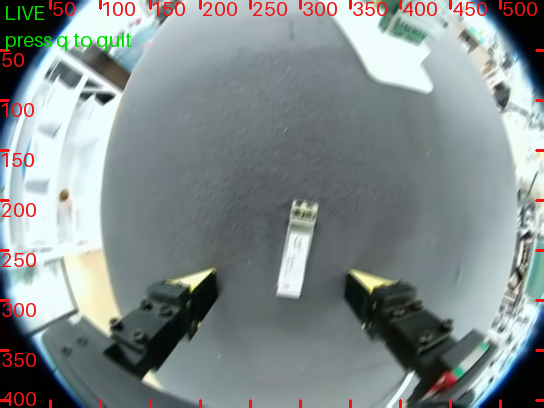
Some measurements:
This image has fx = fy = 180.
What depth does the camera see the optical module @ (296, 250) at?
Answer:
The z-distance from the camera to the optical module @ (296, 250) is 9.8 centimeters.
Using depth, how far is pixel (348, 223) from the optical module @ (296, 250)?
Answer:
The 3D distance between pixel (348, 223) and the optical module @ (296, 250) comes to 3.7 centimeters.
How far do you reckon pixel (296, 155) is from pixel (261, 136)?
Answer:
The real-world distance between pixel (296, 155) and pixel (261, 136) is approximately 2.6 centimeters.
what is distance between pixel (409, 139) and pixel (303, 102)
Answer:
The segment joining pixel (409, 139) and pixel (303, 102) has a length of 8.6 centimeters.
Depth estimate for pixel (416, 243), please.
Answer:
The photo places pixel (416, 243) at a depth of 10.4 centimeters.
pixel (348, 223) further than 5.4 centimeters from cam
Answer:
yep
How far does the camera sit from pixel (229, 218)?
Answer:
The camera's distance to pixel (229, 218) comes out to 10.7 centimeters.
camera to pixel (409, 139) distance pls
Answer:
The distance from the camera to pixel (409, 139) is 10.5 centimeters.
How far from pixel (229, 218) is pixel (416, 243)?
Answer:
distance from pixel (416, 243) to pixel (229, 218) is roughly 13.6 centimeters
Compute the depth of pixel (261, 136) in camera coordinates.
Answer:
Pixel (261, 136) lies at roughly 10.7 centimeters from the camera.
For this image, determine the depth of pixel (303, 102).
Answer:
Pixel (303, 102) sits 10.7 centimeters from the camera.
